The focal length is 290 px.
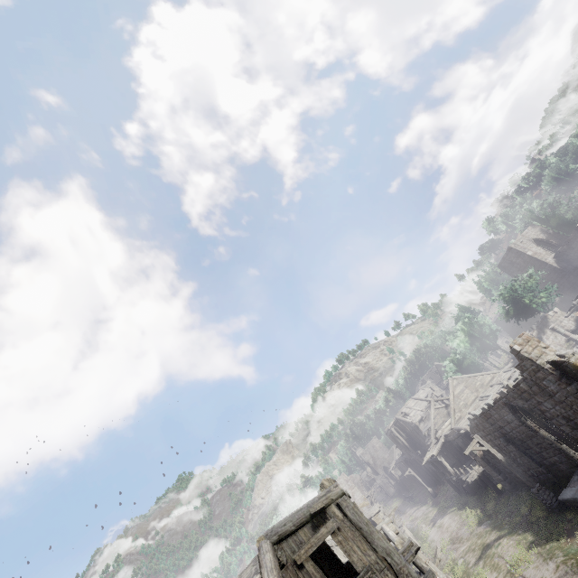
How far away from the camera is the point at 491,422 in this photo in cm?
1980

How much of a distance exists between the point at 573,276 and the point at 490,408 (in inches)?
1059

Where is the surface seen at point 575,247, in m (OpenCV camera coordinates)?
(32.84, -4.81, 33.09)

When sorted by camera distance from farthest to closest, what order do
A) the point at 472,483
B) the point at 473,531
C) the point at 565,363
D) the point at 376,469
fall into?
1. the point at 376,469
2. the point at 472,483
3. the point at 473,531
4. the point at 565,363

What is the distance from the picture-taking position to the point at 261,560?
274 inches

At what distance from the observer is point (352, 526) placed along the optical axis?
757cm

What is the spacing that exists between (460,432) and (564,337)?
14.0 meters

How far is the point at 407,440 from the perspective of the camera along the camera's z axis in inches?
2068

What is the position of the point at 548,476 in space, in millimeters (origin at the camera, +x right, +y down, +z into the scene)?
(16326, 11783, 18172)

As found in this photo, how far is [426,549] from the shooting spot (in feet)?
97.7

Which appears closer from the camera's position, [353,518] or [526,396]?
[353,518]

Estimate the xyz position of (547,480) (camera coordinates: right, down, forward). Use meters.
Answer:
(16.49, 12.18, 18.42)

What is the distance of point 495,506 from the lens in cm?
2319

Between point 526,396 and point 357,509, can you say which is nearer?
point 357,509

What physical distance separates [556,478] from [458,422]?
39.2 ft

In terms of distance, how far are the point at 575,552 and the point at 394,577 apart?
1258cm

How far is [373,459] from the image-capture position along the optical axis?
73.9m

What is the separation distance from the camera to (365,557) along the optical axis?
7.20 metres

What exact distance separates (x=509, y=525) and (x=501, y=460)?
5547mm

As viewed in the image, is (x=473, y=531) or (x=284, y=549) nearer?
(x=284, y=549)

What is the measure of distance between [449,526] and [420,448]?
23.6 metres

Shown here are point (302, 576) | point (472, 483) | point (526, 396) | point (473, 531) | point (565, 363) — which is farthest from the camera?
point (472, 483)

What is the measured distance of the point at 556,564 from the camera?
12914 mm
